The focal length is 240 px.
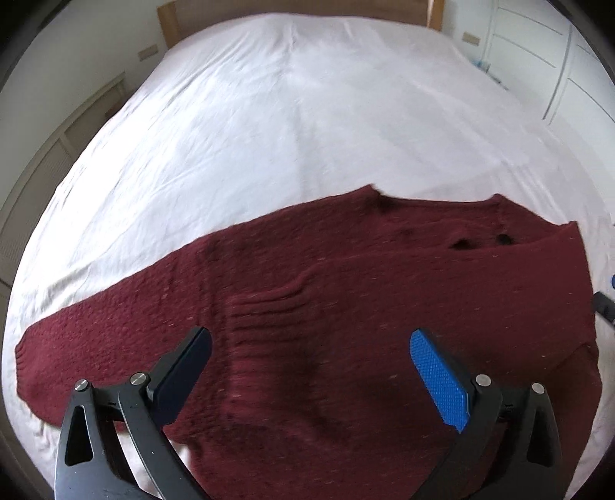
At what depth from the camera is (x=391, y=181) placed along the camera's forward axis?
0.249m

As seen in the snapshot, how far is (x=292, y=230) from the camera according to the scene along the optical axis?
0.203 meters

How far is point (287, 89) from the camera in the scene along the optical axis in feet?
1.203

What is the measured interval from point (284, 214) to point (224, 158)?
13.8 centimetres

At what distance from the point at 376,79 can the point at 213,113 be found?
355 mm

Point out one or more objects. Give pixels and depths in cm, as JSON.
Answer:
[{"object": "white bedsheet", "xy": [268, 115], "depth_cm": 31.7}]

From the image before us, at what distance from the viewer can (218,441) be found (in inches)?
5.06

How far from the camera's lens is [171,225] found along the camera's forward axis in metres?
0.226

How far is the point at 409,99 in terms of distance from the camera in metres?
0.360

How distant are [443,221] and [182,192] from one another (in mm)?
292

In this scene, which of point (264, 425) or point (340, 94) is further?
point (340, 94)

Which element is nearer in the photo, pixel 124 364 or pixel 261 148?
pixel 124 364

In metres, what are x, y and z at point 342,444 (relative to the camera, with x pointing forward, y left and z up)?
(0.127, -0.023, -0.128)

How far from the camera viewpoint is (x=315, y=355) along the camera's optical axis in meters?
0.159

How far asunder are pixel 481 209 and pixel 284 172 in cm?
23.0

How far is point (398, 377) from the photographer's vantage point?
14.7cm

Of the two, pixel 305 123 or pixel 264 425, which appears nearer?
pixel 264 425

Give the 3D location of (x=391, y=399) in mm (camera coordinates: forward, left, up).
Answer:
(140, -58, -100)
